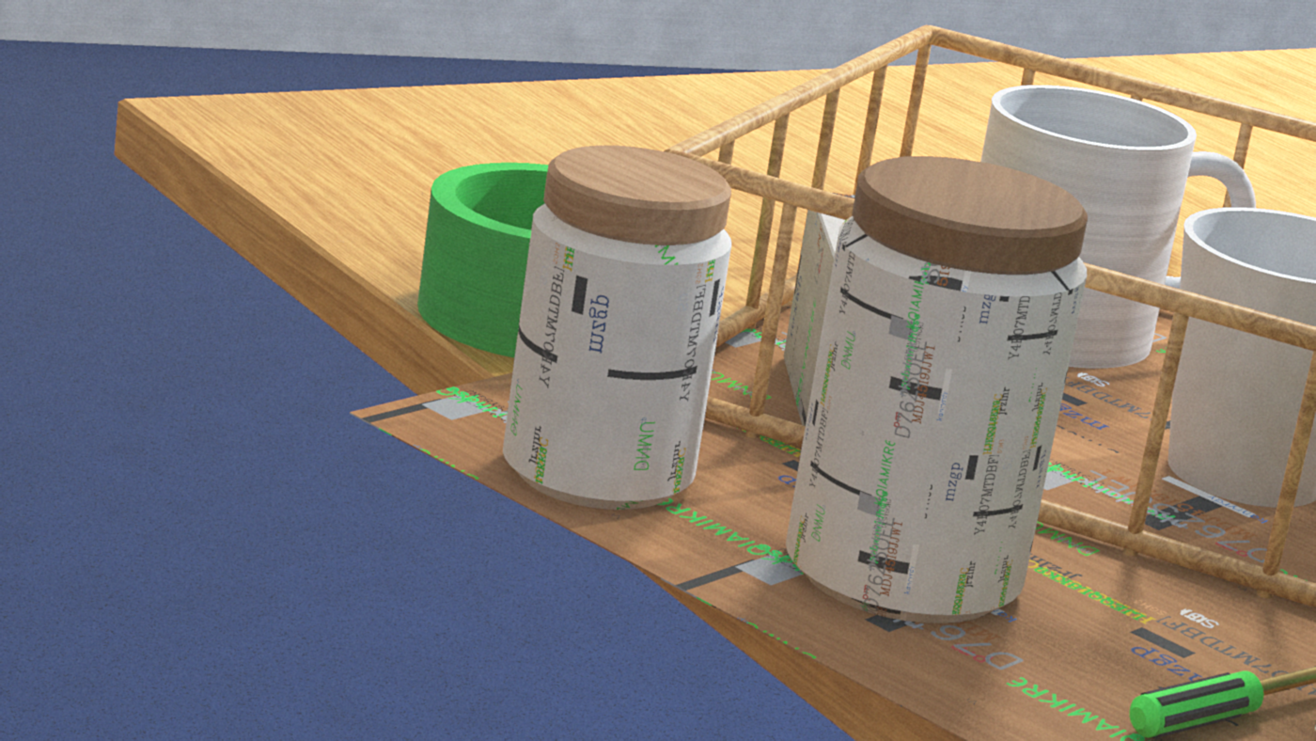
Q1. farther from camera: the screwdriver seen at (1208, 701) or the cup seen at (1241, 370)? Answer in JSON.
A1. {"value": "cup"}

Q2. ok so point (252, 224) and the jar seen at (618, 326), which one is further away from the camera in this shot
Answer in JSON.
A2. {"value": "point (252, 224)"}

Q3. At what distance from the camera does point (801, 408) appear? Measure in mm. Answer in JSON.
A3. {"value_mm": 1117}

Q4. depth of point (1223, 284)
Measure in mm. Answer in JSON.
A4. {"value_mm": 1074}

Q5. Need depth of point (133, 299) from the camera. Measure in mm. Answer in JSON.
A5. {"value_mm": 3555}

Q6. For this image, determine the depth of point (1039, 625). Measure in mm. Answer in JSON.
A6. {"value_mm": 979}

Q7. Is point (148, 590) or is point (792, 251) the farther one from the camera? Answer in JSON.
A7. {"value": "point (148, 590)"}

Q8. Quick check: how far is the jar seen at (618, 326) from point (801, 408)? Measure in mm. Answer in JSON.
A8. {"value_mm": 149}

